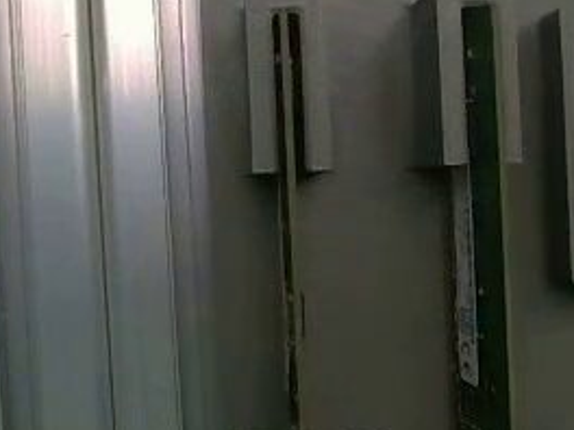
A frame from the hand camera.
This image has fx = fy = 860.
Prompt: Quick check: how far is the twin stick at pixel 483,294 from the spot at 322,159? Roughly is fine. Write numbers in words.
Response: forty-one millimetres

Prompt: how far the spot at 168,31 from the spot at 572,98
Roughly is fine. Write numbers in words.
Response: eighty-eight millimetres

Prompt: So how far away from us is the twin stick at pixel 483,294 in this picture? Roughly is fine. Write numbers in words.
Response: one hundred sixty-eight millimetres

Prompt: Compute the depth of the spot at 168,31 in camera coordinates. Roughly is fine. Write numbers in words.
Response: one hundred ninety-one millimetres

Prompt: Judging from the image, how far is the spot at 229,398 from the spot at 33,376? Roughly is fine. Write numbers in words.
Response: forty-four millimetres

Prompt: So how far away from us is the spot at 81,398 in this picture? Roughly is fine. Write numbers in words.
Response: one hundred ninety millimetres

